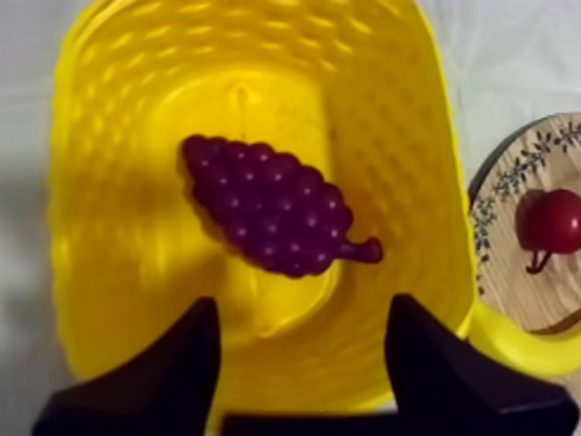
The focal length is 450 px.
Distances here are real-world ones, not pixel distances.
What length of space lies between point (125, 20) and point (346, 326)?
0.223 m

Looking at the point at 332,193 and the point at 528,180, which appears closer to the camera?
the point at 332,193

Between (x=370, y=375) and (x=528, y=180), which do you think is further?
(x=528, y=180)

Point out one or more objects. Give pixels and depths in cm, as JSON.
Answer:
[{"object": "grapes", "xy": [274, 222], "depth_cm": 25.1}, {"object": "basket", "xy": [101, 140], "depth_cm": 23.1}]

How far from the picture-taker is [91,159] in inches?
8.50

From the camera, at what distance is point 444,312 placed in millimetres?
205

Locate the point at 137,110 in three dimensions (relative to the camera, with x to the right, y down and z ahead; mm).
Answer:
(-101, -71, 280)

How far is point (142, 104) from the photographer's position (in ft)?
0.925

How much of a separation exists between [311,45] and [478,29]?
0.165 meters

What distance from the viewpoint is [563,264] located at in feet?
1.040

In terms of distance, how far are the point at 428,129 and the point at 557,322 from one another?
215 mm

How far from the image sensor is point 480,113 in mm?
326

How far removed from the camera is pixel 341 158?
0.307 meters

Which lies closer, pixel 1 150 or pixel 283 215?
pixel 283 215

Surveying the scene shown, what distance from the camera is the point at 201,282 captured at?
0.951 ft

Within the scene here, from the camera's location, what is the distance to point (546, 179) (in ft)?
1.041

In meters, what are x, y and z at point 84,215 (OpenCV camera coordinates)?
(-0.099, -0.002, 0.199)

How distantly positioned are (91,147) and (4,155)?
0.435ft
